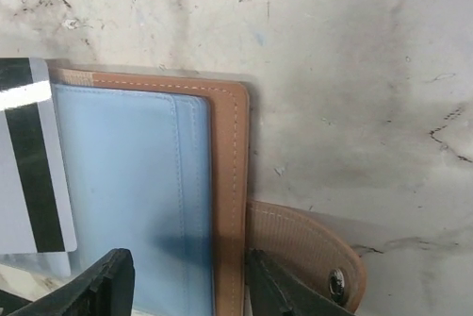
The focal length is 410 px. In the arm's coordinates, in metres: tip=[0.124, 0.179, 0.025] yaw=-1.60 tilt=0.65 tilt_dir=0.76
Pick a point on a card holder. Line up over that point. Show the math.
Card holder: at (133, 133)
Where the gripper would land: (196, 252)
Offset right in the picture ~ -0.023 m
Offset up in the picture ~ 0.043 m
Picture right, in the arm's axes = (cos(yaw), sin(yaw)) = (cos(-1.60), sin(-1.60)) = (-0.029, -1.000)
Picture up, in the arm's axes = (-sin(yaw), cos(yaw)) = (1.000, -0.029)
Move = offset right * picture right + offset up * picture up = -0.023 * (-0.029, -1.000) + 0.043 * (1.000, -0.029) = (0.044, 0.022) m
Target = tip + move = (0.124, 0.179) + (0.044, 0.022) = (0.168, 0.201) m
Length of the move = sqrt(0.044**2 + 0.022**2) = 0.049 m
Lined up before the move (within 0.02 m)? 0.049 >= 0.02, so no
